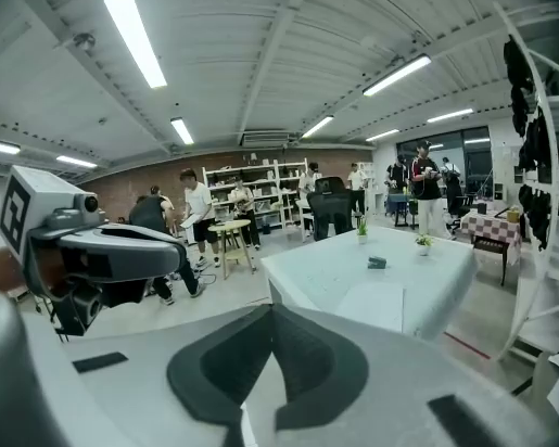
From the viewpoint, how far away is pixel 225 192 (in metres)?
4.529

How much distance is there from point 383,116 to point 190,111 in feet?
16.725

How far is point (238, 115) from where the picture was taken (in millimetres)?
3306

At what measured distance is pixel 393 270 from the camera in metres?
0.487

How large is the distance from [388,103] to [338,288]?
484.1 centimetres

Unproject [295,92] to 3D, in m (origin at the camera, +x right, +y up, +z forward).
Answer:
(0.349, 2.579, 2.721)

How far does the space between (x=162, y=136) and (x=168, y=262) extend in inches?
190.96

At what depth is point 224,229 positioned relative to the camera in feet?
6.677

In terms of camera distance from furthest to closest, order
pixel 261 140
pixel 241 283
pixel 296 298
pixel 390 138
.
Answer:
pixel 390 138 > pixel 261 140 > pixel 241 283 > pixel 296 298

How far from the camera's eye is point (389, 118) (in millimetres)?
3993

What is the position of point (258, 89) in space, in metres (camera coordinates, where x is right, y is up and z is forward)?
(-0.308, 2.175, 2.196)

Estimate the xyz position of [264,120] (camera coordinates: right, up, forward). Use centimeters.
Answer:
(-36.9, 266.1, 381.5)

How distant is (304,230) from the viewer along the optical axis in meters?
3.462

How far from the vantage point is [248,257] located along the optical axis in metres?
2.330

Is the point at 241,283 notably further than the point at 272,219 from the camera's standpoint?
No

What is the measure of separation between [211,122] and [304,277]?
164.10 inches

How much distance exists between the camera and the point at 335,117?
403.0 cm

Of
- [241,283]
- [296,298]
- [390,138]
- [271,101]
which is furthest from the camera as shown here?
[390,138]

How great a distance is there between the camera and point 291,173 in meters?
5.097

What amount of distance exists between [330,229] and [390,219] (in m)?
3.495

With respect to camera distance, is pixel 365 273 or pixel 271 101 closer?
pixel 365 273

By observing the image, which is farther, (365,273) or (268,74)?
(268,74)

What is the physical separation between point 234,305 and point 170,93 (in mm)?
3347
